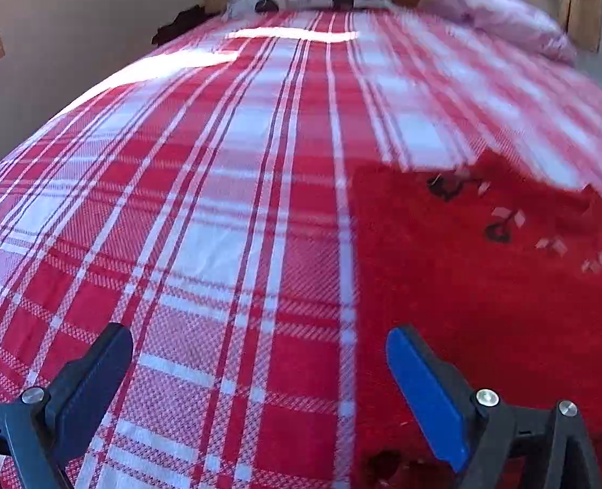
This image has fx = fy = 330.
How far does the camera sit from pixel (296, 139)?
roughly 29.2 centimetres
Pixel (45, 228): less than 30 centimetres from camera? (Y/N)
Y
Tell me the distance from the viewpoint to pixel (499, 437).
roughly 5.6 centimetres
